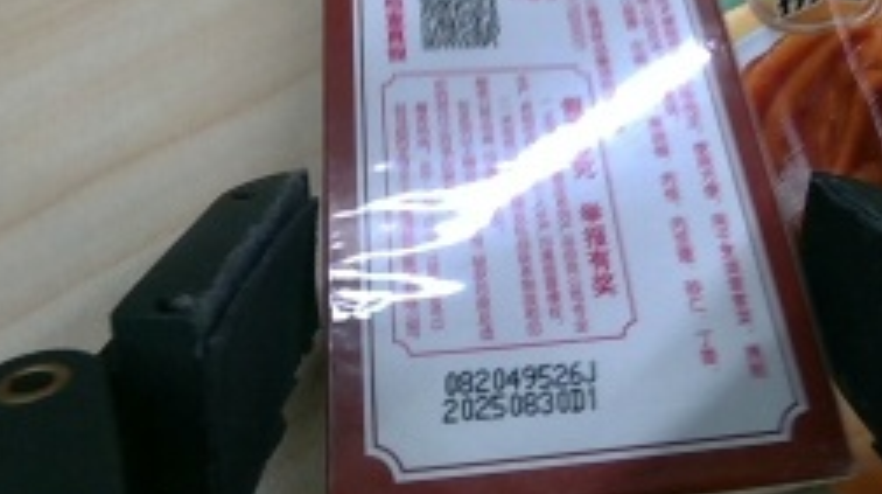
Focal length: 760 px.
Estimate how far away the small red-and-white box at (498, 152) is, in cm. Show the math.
True size ≈ 5.6 cm
Opposite edges: (322, 158), (756, 144)
Size in pixels = √((756 − 322)² + (158 − 144)²) = 434 px
Distance = focal length × true size ÷ size in pixels = 760 × 5.6 ÷ 434 = 9.8 cm
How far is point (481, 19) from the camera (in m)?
0.107
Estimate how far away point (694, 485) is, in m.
0.081
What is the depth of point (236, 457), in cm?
6.9
